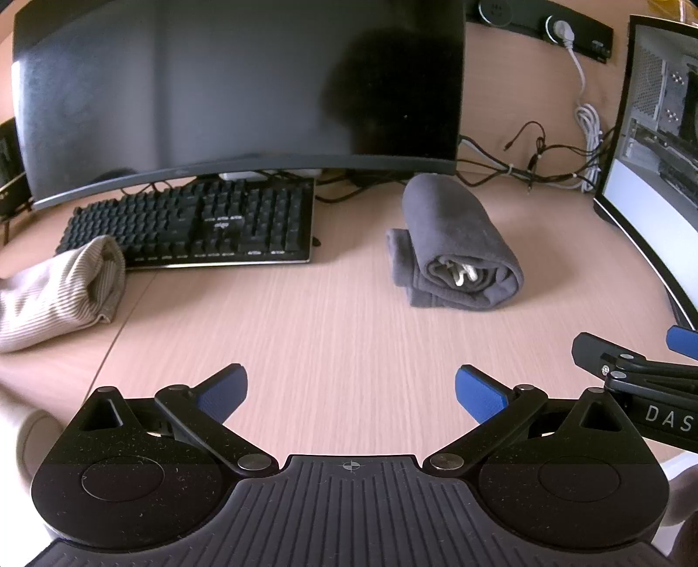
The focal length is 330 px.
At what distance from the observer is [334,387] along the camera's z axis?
26.3 centimetres

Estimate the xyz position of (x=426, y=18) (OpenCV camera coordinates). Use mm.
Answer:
(82, -290, 251)

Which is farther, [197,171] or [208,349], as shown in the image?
[197,171]

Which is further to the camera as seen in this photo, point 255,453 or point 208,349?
point 208,349

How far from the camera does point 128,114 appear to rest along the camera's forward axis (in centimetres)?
31.8

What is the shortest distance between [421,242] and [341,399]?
15.5cm

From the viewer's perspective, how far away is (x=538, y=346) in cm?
28.7

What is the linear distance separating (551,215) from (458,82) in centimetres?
31.0

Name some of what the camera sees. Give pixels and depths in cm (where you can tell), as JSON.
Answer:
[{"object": "dark curved monitor", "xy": [236, 92], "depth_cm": 31.5}, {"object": "beige ribbed garment", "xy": [57, 292]}, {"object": "black keyboard", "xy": [196, 225], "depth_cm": 38.5}, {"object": "dark grey garment", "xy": [454, 249], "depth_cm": 27.3}]

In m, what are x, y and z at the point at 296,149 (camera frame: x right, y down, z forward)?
(-0.063, -0.169, 0.363)

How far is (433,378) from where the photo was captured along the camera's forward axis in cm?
26.8

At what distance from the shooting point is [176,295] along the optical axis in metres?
0.345

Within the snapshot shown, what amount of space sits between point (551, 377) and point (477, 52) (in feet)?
1.674

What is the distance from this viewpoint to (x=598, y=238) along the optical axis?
0.433 metres

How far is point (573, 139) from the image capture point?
487mm

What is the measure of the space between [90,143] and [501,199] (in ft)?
2.223

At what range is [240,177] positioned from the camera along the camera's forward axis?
17.51 inches

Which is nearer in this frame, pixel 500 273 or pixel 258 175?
pixel 500 273
